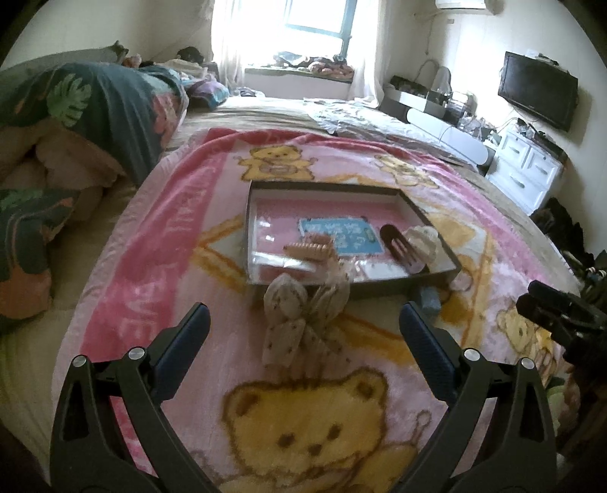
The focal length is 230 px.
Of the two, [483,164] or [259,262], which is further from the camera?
[483,164]

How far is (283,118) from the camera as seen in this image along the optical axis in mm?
954

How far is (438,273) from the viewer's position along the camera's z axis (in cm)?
27.2

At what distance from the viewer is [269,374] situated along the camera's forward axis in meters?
0.189

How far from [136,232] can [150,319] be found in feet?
0.565

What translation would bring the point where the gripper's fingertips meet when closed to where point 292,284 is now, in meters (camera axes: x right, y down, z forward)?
(-0.009, 0.005, 0.083)

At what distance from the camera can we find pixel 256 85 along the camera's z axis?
2.264 meters

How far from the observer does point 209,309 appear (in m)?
0.238

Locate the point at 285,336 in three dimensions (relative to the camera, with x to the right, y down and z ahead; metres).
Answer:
(-0.016, 0.085, 0.197)

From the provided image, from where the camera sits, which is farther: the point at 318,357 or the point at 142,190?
the point at 142,190

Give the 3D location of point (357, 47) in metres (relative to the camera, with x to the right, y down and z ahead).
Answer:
(0.716, -2.544, 2.209)

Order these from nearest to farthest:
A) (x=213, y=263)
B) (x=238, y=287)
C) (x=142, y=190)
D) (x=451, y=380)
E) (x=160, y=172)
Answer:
(x=451, y=380)
(x=238, y=287)
(x=213, y=263)
(x=142, y=190)
(x=160, y=172)

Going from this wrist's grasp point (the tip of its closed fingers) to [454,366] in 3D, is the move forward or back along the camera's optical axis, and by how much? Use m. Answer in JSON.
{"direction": "back", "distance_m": 0.072}

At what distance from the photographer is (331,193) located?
0.430m

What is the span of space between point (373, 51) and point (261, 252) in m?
2.906

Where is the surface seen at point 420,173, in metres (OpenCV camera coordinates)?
(0.372, -0.216, 0.649)

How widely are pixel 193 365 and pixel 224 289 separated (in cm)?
10.1

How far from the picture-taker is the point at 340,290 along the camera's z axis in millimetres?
225

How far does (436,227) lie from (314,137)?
474mm

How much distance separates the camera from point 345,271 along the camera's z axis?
27.0cm

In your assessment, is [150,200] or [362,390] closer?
[362,390]

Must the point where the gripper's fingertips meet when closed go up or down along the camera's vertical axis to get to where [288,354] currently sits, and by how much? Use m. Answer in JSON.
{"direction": "down", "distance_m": 0.064}

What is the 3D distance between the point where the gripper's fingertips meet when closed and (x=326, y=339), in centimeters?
10.4

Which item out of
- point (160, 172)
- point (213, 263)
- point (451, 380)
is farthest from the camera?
point (160, 172)

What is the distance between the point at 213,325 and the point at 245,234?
0.118 meters

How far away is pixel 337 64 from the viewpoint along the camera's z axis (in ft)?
7.305

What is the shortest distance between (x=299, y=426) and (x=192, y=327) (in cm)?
14.3
